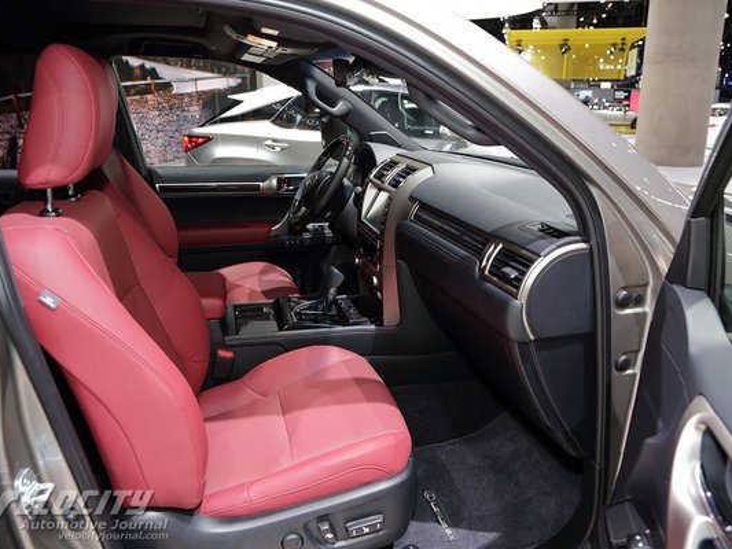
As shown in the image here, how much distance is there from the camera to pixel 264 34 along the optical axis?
202 centimetres

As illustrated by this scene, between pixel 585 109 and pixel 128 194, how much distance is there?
1.52 meters

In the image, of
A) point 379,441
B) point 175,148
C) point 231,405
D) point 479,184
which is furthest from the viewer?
point 175,148

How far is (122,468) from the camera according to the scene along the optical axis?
126 cm

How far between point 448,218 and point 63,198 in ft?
3.33

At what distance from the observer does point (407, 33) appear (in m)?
1.16

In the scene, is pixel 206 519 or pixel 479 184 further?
pixel 479 184

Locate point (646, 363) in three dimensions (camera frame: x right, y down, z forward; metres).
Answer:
(0.52, 0.17, 1.24)

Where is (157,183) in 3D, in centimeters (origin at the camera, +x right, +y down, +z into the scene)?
(-111, -49, 352)

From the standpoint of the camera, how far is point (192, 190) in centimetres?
349

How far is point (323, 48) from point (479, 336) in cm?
107

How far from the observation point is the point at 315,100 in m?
2.80

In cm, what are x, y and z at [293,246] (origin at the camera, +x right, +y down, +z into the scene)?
(-36, -14, 327)

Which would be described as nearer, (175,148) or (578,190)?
(578,190)

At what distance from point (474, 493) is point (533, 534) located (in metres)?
0.23

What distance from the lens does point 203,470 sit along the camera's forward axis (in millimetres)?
1312

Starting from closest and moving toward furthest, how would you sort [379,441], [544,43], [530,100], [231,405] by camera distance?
[530,100] → [379,441] → [231,405] → [544,43]

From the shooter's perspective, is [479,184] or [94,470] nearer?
[94,470]

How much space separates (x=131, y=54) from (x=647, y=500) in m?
2.34

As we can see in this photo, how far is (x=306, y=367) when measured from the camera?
1.82 metres

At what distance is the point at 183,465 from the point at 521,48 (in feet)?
45.8

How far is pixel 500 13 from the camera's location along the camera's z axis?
1037 cm

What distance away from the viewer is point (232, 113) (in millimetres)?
5718
